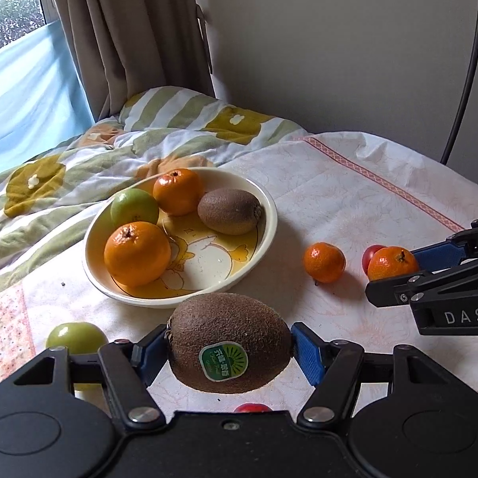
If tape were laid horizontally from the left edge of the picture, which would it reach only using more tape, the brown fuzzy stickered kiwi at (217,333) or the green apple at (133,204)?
the brown fuzzy stickered kiwi

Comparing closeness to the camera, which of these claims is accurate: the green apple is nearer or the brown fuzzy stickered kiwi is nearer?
the brown fuzzy stickered kiwi is nearer

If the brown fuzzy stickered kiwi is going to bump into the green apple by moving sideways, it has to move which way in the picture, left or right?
left

